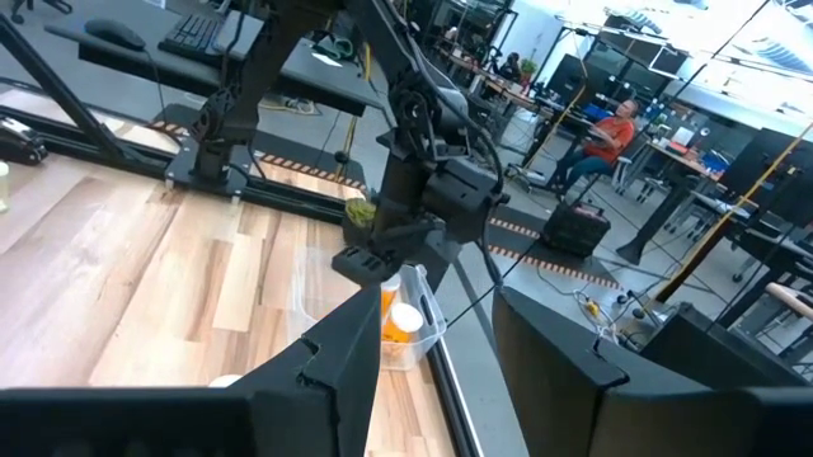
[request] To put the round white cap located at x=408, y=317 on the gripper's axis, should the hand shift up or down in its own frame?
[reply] down
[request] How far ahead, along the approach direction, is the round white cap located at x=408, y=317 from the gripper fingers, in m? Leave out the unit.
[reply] 0.375
